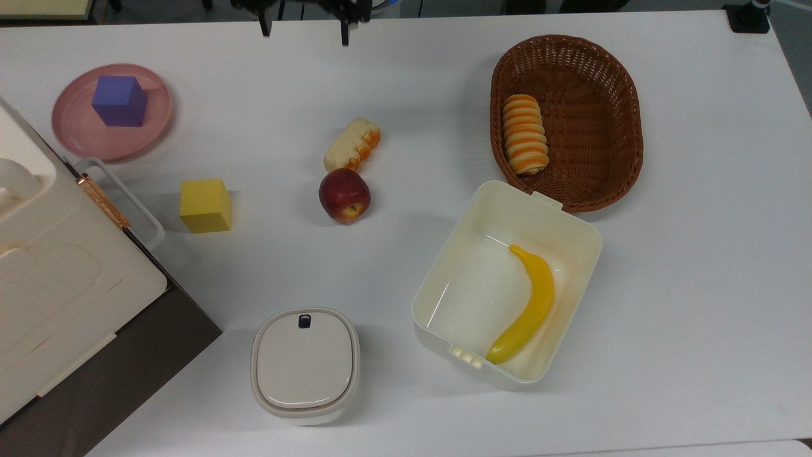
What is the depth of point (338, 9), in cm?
60.5
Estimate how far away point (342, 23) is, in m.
0.63
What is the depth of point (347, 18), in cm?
61.8
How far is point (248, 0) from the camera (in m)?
0.61
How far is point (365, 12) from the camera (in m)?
0.61
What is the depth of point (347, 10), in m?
0.62
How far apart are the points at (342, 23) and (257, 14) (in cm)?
9.5
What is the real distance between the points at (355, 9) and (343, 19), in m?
0.02
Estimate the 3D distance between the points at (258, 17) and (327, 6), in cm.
8.7
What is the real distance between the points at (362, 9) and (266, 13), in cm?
11.7
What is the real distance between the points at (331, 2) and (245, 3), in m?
0.10
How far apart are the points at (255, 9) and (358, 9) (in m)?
0.11
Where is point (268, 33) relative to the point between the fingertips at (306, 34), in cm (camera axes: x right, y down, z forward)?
-4.2, 0.1, -0.8
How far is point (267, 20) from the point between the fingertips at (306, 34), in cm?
4.6
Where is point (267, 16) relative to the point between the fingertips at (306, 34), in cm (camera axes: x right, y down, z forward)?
-4.1, -1.3, -2.0
